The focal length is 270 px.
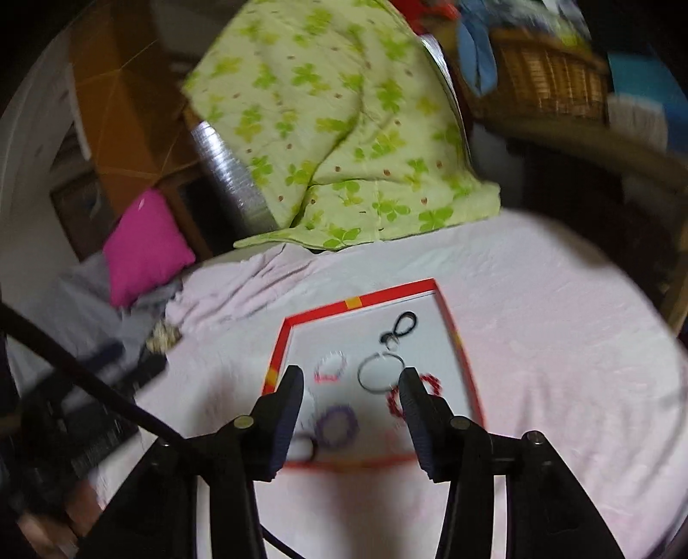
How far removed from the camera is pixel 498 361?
29.1 cm

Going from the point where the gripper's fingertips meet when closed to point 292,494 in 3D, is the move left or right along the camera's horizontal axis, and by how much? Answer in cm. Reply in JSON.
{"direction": "left", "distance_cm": 6.6}

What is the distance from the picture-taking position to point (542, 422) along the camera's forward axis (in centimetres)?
20.8

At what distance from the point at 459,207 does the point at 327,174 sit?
0.44m

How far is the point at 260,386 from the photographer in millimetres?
395

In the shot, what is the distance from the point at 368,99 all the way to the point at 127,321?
3.440 ft

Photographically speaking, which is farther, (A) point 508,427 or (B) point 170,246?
(B) point 170,246

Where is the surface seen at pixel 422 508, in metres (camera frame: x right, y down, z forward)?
(0.072, 0.198, 0.191)

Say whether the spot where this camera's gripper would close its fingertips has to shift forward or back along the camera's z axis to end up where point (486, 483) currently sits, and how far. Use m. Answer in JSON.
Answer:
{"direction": "back", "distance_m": 0.078}

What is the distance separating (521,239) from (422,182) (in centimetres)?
36.4

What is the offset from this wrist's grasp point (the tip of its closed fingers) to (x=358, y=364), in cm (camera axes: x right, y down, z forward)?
(1.2, 4.8, 23.1)

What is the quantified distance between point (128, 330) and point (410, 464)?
2.734 feet

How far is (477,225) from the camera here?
1.854ft

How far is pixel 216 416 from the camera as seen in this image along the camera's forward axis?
0.37 metres

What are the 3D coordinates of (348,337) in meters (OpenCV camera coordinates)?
(0.000, 0.053, 0.408)

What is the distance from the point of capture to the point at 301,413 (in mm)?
324

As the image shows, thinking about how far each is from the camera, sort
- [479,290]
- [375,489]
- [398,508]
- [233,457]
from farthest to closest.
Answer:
[479,290], [375,489], [398,508], [233,457]

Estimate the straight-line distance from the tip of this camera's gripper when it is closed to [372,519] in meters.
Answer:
0.19

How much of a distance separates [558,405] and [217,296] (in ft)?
2.40

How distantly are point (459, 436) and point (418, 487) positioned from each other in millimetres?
199

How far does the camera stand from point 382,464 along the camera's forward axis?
240 mm

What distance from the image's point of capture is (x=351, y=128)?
2.436 ft

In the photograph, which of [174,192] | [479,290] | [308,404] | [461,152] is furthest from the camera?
[174,192]

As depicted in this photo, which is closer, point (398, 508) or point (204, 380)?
point (398, 508)

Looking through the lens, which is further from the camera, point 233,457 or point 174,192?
point 174,192

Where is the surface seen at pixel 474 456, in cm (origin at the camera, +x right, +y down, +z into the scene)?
(3.7, 4.5, 6.2)

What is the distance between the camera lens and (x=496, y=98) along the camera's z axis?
404 mm
